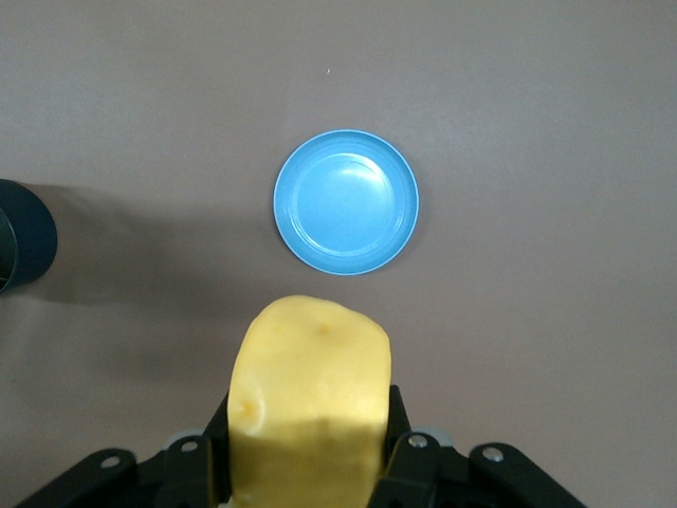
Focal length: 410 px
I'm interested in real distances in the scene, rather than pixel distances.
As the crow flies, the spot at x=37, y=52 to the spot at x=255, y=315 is 46.6 centimeters.
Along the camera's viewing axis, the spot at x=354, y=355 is 13.0 centimeters out.
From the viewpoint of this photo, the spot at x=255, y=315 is 61.3 centimeters away.
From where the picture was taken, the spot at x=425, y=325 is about 60.9 centimeters away.
